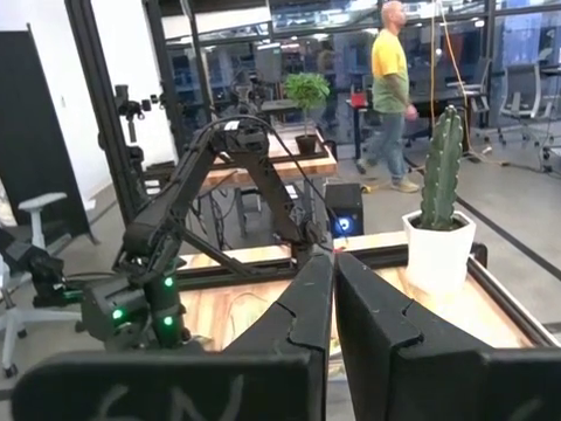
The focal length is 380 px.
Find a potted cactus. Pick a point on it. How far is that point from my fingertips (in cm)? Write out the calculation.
Where the fingertips would meet: at (340, 271), depth ~ 10.9 cm
Potted cactus: at (438, 227), depth ~ 76.7 cm
Forward = object depth - fingertip depth = 76.7 - 10.9 = 65.8 cm
Right of the fingertips ~ 26.3 cm
Down from the fingertips ~ 2.3 cm
Distance = sqrt(forward**2 + right**2 + down**2) = sqrt(65.8**2 + 26.3**2 + 2.3**2) = 70.9 cm
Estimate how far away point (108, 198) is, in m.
4.262
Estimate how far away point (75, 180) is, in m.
3.323
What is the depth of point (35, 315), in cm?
211.1
